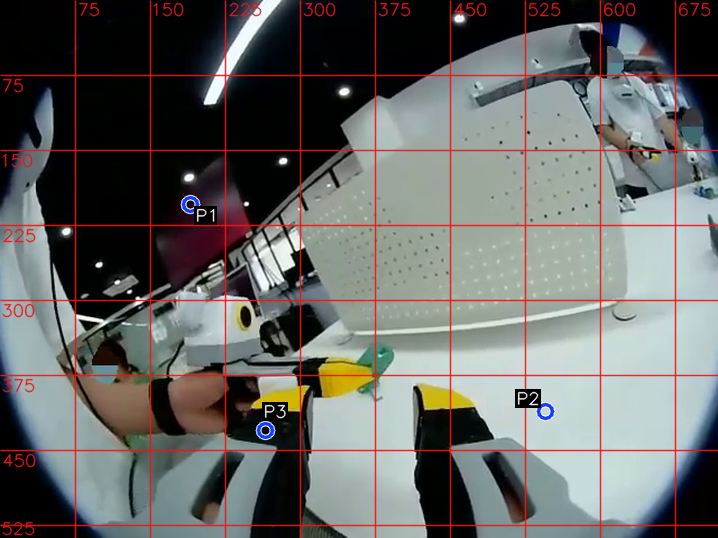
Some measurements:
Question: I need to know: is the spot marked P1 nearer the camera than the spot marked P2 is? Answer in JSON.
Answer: {"result": false}

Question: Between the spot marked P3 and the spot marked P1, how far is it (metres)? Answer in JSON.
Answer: {"result_m": 1.025}

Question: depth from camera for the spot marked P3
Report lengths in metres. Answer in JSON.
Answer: {"result_m": 0.063}

